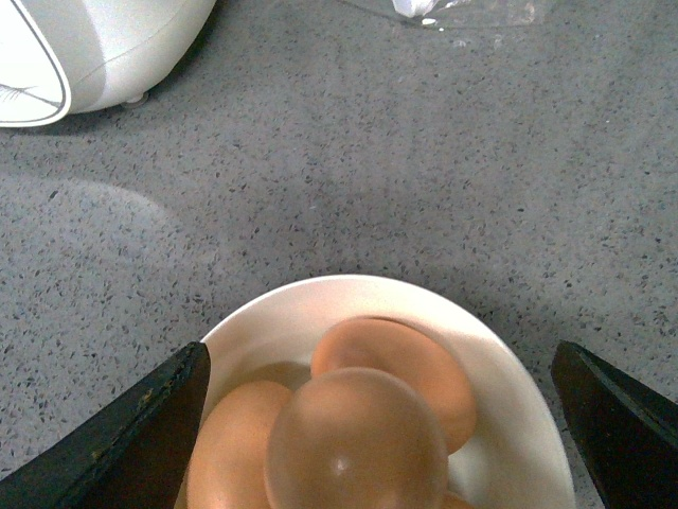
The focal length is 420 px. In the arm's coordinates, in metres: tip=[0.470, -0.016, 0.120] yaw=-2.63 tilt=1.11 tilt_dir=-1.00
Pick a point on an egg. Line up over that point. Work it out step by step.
Egg: pixel (377, 344)
Going straight down, the gripper lands at: (381, 423)
Offset right in the image ≈ 0.001 m
Offset up in the image ≈ 0.014 m
Image right, in the arm's axes = (cos(yaw), sin(yaw)) = (cos(-2.63), sin(-2.63)) = (-0.872, -0.490)
Image up, in the arm's axes = (-sin(yaw), cos(yaw)) = (0.490, -0.872)
Move = offset right × image right + offset up × image up = 0.001 × (-0.872, -0.490) + 0.014 × (0.490, -0.872) = (0.006, -0.013) m
Goal = tip + move = (0.470, -0.016) + (0.006, -0.013) = (0.476, -0.029) m
Distance to move = √(0.006² + (-0.013)²) = 0.014 m
Lined up already (within 0.02 m)? 0.014 < 0.02, so yes
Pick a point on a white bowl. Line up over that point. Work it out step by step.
White bowl: pixel (512, 467)
Going straight down, the gripper lands at: (381, 423)
Offset right in the image ≈ 0.038 m
Offset up in the image ≈ -0.019 m
Image right, in the arm's axes = (cos(yaw), sin(yaw)) = (cos(-2.63), sin(-2.63)) = (-0.872, -0.490)
Image up, in the arm's axes = (-sin(yaw), cos(yaw)) = (0.490, -0.872)
Move = offset right × image right + offset up × image up = 0.038 × (-0.872, -0.490) + (-0.019) × (0.490, -0.872) = (-0.042, -0.002) m
Goal = tip + move = (0.470, -0.016) + (-0.042, -0.002) = (0.428, -0.018) m
Distance to move = √((-0.042)² + (-0.002)²) = 0.042 m
Lined up already (within 0.02 m)? 0.042 ≥ 0.02, so no
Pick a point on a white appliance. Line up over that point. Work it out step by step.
White appliance: pixel (74, 55)
Going straight down, the gripper lands at: (381, 423)
Offset right in the image ≈ -0.137 m
Offset up in the image ≈ 0.154 m
Image right, in the arm's axes = (cos(yaw), sin(yaw)) = (cos(-2.63), sin(-2.63)) = (-0.872, -0.490)
Image up, in the arm's axes = (-sin(yaw), cos(yaw)) = (0.490, -0.872)
Move = offset right × image right + offset up × image up = -0.137 × (-0.872, -0.490) + 0.154 × (0.490, -0.872) = (0.195, -0.067) m
Goal = tip + move = (0.470, -0.016) + (0.195, -0.067) = (0.665, -0.083) m
Distance to move = √(0.195² + (-0.067)²) = 0.206 m
Lined up already (within 0.02 m)? 0.206 ≥ 0.02, so no
